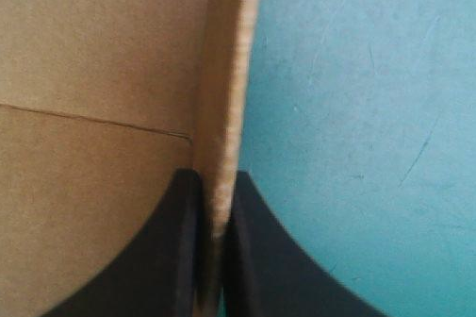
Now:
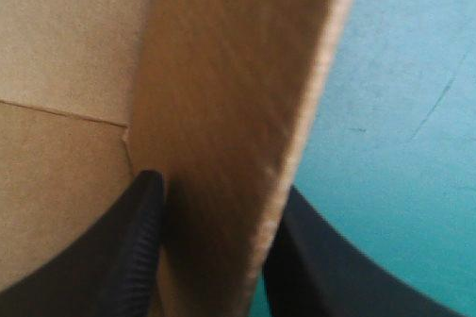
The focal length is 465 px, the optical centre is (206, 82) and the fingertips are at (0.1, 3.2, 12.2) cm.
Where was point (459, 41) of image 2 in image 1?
[432, 108]
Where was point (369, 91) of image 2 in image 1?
[365, 146]
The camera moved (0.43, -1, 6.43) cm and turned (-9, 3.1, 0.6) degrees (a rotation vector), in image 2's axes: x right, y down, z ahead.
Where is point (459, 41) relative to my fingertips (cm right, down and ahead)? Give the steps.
In image 1: (432, 108)
Lens distortion: small
With the camera's turn undone = (432, 108) rotated by (9, -3.1, -0.6) degrees = (402, 33)
Disparity in x = 402 - 459 = -57 px
Pixels from centre = 402 - 206 = 196 px
Depth = (focal length * move right - pixels from centre * move ahead) / disparity = (465 * 0.43 - 196 * 6.43) / (-57) = (199.95 - 1260.28) / (-57) = -1060.33 / (-57) = 18.6 cm
Right of the camera = (x - centre x) * depth / focal length = (459 - 206) * 18.6 / 465 = 10.1 cm
Down from the camera = (y - centre y) * depth / focal length = (41 - 82) * 18.6 / 465 = -1.6 cm
From the fingertips = (right, down, depth) - fingertips = (10.1, -1.6, 18.6) - (0.1, 3.2, 12.2) = (10.0, -4.8, 6.4) cm
Is that point where the fingertips would close? no
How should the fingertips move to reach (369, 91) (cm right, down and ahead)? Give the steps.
In image 1: (365, 146)
Lens distortion: small
With the camera's turn undone = (365, 146) rotated by (9, -3.1, -0.6) degrees = (336, 71)
Disparity in x = 336 - 369 = -33 px
Pixels from centre = 336 - 206 = 130 px
Depth = (focal length * move right - pixels from centre * move ahead) / disparity = (465 * 0.43 - 130 * 6.43) / (-33) = (199.95 - 835.9) / (-33) = -635.95 / (-33) = 19.3 cm
Right of the camera = (x - centre x) * depth / focal length = (369 - 206) * 19.3 / 465 = 6.8 cm
Down from the camera = (y - centre y) * depth / focal length = (91 - 82) * 19.3 / 465 = 0.4 cm
From the fingertips = (right, down, depth) - fingertips = (6.8, 0.4, 19.3) - (0.1, 3.2, 12.2) = (6.7, -2.8, 7.1) cm
Is that point where the fingertips would close? no
